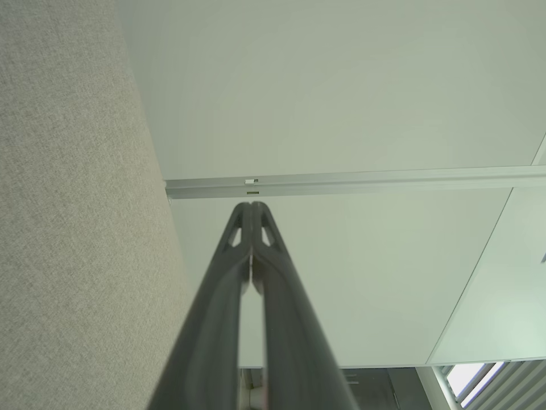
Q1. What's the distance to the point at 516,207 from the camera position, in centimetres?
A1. Close to 75.6 centimetres.

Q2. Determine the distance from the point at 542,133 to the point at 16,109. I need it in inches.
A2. It comes to 36.0 inches.

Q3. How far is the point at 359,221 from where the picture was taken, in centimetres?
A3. About 75.0 centimetres.

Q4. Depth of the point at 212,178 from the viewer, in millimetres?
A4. About 702 millimetres from the camera.

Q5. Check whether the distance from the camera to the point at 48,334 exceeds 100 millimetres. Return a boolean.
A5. True

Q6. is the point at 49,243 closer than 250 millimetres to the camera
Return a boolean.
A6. True

